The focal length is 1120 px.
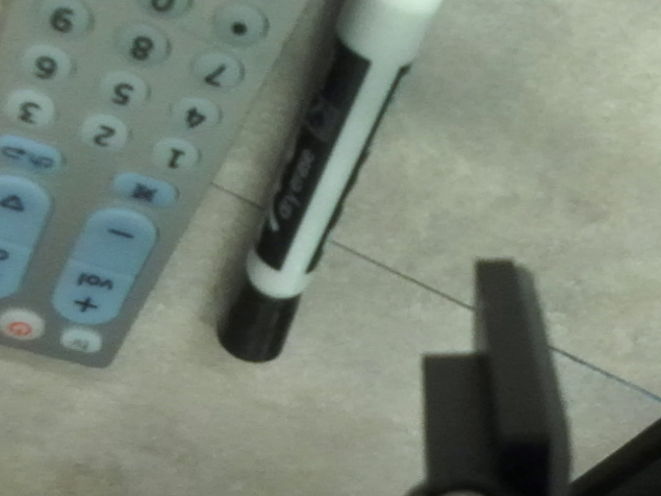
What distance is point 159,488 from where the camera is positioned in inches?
14.42

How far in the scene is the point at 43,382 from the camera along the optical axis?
0.33 meters

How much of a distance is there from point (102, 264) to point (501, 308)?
149mm

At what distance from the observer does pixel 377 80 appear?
0.23 meters

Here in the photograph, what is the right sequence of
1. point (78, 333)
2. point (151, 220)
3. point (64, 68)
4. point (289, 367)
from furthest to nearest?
point (289, 367)
point (78, 333)
point (151, 220)
point (64, 68)

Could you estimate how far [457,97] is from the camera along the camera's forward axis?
25.7 centimetres

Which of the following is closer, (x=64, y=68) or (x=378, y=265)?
(x=64, y=68)

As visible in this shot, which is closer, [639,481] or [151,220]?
[151,220]

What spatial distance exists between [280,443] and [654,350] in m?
0.12

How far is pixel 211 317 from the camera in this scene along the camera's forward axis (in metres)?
0.31

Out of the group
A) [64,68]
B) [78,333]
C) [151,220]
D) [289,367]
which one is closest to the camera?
[64,68]

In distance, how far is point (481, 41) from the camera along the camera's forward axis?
0.25m

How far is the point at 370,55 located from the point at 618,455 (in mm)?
185

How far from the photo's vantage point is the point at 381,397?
33.5cm

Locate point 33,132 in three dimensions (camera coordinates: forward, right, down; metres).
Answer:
(0.232, -0.059, -0.023)

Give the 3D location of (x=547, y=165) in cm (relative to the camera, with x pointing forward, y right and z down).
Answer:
(27.1, 5.3, -2.0)

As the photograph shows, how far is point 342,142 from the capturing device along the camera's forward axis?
243 mm

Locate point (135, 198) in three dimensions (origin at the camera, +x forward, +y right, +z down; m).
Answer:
(0.246, -0.041, -0.010)

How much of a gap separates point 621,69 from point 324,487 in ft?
0.59

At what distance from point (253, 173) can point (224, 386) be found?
0.08 metres

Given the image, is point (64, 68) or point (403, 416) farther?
point (403, 416)

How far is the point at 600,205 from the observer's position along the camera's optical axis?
0.28 m
